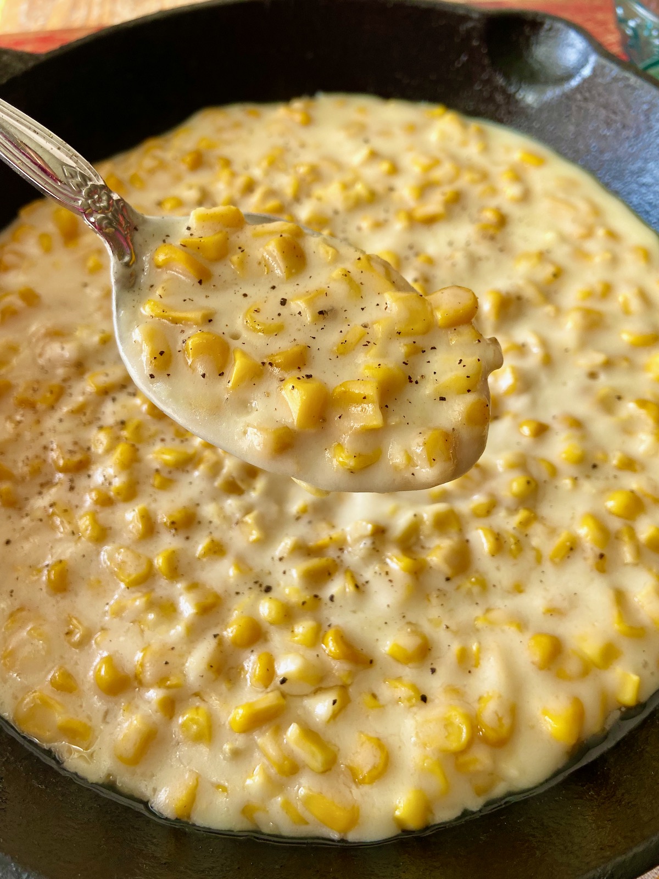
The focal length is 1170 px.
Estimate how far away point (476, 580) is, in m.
0.216
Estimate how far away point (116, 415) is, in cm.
23.7
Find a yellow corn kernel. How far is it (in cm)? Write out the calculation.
Position in the image: (176, 314)
Edges: (141, 309), (211, 317)
Span in pixels = sqrt((211 - 141)^2 + (317 - 309)^2) = 70 px
Real span: about 1.2 cm
Depth = focal length * real span / span in pixels = 1170 * 1.2 / 70 = 20.1 cm
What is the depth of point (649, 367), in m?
0.243
